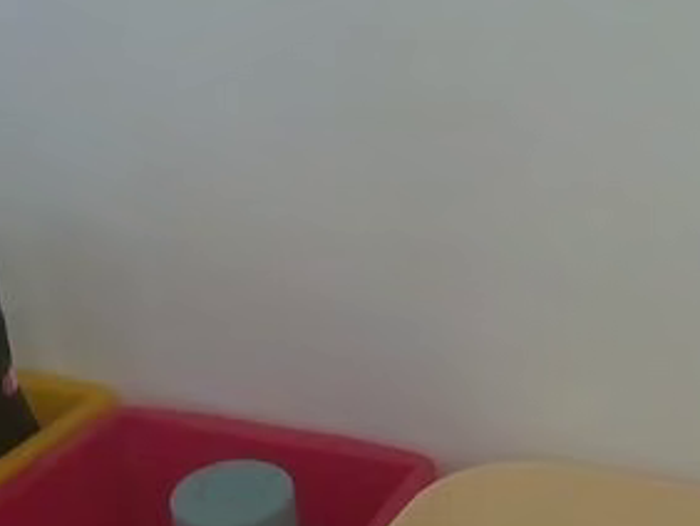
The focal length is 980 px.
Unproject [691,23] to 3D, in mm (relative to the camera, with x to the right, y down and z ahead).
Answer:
(121, -86, 345)

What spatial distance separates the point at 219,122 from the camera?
1.514 ft

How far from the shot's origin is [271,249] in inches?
18.40

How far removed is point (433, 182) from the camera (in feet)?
1.380

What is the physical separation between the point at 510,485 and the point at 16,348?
29.4cm

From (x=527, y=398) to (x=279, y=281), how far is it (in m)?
0.129

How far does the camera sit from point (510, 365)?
0.434 m

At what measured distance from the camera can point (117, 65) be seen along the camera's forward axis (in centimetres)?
47.8

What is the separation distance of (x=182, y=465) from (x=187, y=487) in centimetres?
9.0

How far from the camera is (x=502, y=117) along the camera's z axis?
0.395 m

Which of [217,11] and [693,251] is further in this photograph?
[217,11]

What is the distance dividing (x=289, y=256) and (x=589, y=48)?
171 mm

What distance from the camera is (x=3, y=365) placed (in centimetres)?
48.8

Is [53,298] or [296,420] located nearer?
[296,420]

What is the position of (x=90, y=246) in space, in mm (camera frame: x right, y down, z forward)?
(-127, -6, 516)

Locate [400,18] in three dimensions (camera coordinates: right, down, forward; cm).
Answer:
(2.2, -9.7, 40.4)

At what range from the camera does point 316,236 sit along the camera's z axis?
0.455m

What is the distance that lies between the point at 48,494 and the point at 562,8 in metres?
0.313

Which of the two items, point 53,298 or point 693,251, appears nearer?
point 693,251

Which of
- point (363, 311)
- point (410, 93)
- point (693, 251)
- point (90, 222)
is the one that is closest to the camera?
point (693, 251)

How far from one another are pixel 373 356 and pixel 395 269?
46 mm

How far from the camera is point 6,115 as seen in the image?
20.25 inches

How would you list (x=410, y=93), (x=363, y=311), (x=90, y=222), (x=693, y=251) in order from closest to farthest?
1. (x=693, y=251)
2. (x=410, y=93)
3. (x=363, y=311)
4. (x=90, y=222)
